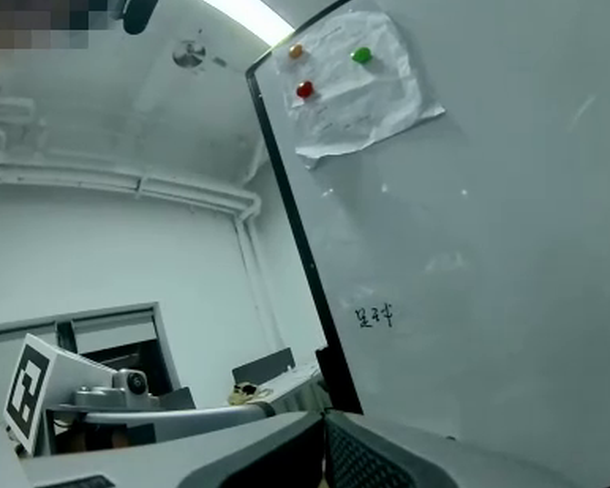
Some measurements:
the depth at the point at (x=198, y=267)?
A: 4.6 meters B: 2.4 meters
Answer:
B: 2.4 meters
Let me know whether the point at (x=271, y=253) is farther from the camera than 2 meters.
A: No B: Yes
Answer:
B: Yes
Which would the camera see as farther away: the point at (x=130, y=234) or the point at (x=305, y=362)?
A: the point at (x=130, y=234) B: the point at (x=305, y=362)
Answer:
B: the point at (x=305, y=362)
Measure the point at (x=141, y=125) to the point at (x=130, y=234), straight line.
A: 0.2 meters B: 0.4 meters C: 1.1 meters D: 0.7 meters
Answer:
C: 1.1 meters
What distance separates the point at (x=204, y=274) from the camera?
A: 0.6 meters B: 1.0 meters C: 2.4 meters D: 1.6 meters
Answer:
C: 2.4 meters
